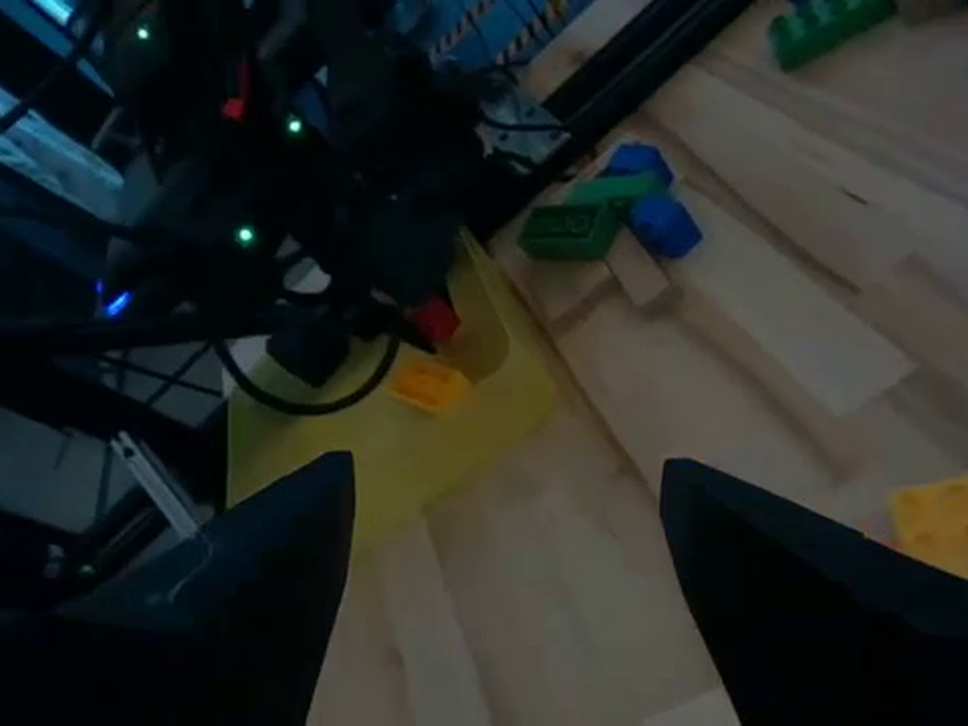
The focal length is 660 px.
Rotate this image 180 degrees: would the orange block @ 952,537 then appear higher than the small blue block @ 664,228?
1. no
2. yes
2.
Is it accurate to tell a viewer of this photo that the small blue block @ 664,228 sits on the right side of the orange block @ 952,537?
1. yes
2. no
2.
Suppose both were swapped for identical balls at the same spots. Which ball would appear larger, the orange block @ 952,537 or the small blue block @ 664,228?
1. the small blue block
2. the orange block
2.
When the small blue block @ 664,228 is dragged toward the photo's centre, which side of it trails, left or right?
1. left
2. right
2.
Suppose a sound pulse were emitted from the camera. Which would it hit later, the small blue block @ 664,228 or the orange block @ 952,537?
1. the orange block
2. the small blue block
2.
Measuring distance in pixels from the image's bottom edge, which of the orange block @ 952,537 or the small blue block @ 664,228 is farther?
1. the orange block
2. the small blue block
2.
